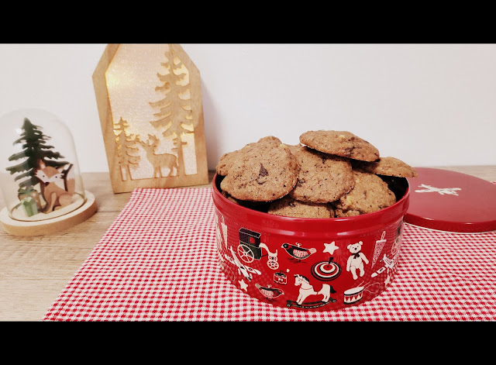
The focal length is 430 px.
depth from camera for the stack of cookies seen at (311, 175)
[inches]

16.8 inches

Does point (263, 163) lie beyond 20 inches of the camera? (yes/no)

no

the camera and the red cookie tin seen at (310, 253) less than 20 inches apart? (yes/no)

yes

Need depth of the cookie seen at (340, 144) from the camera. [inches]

16.8 inches

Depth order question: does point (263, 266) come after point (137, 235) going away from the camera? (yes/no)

no

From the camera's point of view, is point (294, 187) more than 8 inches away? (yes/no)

yes

